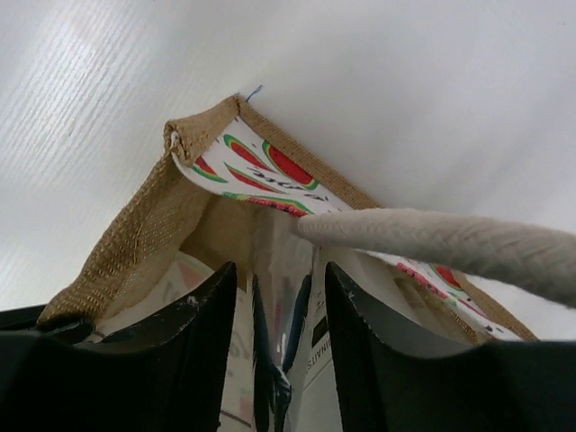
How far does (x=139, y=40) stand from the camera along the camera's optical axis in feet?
0.755

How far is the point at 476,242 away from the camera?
58mm

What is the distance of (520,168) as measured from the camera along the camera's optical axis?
263 millimetres

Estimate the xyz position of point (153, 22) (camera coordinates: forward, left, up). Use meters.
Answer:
(0.227, 0.087, 0.128)

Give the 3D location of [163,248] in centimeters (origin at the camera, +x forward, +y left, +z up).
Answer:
(17.5, 6.2, -1.5)

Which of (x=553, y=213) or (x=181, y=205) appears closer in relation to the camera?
(x=181, y=205)

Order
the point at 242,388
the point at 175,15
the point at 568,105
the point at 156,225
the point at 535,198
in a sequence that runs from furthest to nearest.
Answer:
the point at 535,198
the point at 568,105
the point at 175,15
the point at 242,388
the point at 156,225

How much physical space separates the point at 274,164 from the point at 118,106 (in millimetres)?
118

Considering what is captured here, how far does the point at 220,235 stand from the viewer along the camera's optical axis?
0.897ft

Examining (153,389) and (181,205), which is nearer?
(153,389)

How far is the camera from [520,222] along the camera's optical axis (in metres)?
0.277

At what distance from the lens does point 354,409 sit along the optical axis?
0.085 m

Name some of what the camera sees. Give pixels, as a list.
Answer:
- dark-capped bottle (274, 352)

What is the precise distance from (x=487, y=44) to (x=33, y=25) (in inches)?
11.82

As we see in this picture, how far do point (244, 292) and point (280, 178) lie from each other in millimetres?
113

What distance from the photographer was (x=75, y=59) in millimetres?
233

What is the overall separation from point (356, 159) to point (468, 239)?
0.676 ft

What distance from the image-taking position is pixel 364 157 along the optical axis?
0.846 feet
